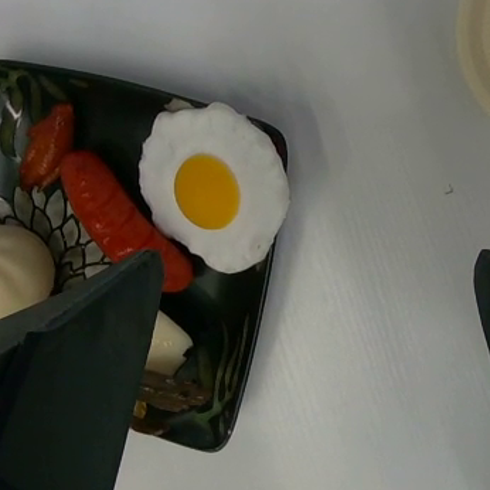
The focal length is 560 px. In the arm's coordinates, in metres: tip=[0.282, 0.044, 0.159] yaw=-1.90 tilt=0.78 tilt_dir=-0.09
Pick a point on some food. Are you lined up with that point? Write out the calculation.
Food: at (214, 184)
Spot straight below the gripper: (383, 194)
Error right in the image ≈ -0.082 m
Error up in the image ≈ 0.007 m
Image right, in the arm's axes = (cos(yaw), sin(yaw)) = (cos(-1.90), sin(-1.90)) = (-0.323, -0.946)
Image up, in the arm's axes = (-sin(yaw), cos(yaw)) = (0.946, -0.323)
Move = error right × image right + error up × image up = -0.082 × (-0.323, -0.946) + 0.007 × (0.946, -0.323) = (0.033, 0.075) m
Target = tip + move = (0.282, 0.044) + (0.033, 0.075) = (0.315, 0.119) m
Distance to move = √(0.033² + 0.075²) = 0.082 m
Lined up (within 0.02 m)? 0.082 ≥ 0.02, so no
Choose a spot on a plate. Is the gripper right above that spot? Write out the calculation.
Plate: at (7, 95)
Spot straight below the gripper: (383, 194)
Error right in the image ≈ -0.202 m
Error up in the image ≈ 0.054 m
Image right, in the arm's axes = (cos(yaw), sin(yaw)) = (cos(-1.90), sin(-1.90)) = (-0.323, -0.946)
Image up, in the arm's axes = (-sin(yaw), cos(yaw)) = (0.946, -0.323)
Move = error right × image right + error up × image up = -0.202 × (-0.323, -0.946) + 0.054 × (0.946, -0.323) = (0.116, 0.174) m
Target = tip + move = (0.282, 0.044) + (0.116, 0.174) = (0.398, 0.218) m
Distance to move = √(0.116² + 0.174²) = 0.209 m
Lined up (within 0.02 m)? 0.209 ≥ 0.02, so no
